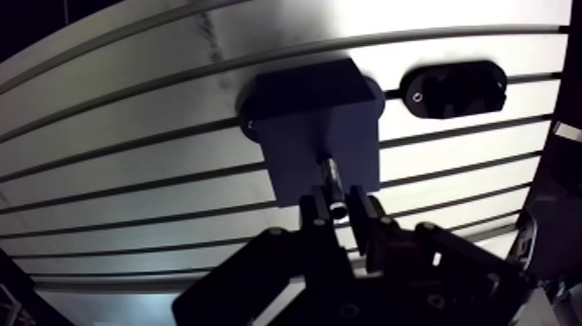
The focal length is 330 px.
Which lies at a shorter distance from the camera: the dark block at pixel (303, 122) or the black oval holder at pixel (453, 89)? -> dark block
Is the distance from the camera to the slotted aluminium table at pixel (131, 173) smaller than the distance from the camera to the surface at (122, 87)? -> no
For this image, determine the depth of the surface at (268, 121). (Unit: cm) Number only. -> 19.5
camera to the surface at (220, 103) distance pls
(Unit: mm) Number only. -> 263
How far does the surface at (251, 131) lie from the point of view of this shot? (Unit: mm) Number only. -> 267
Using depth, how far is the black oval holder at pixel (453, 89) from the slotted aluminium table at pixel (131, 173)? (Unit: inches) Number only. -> 11.8
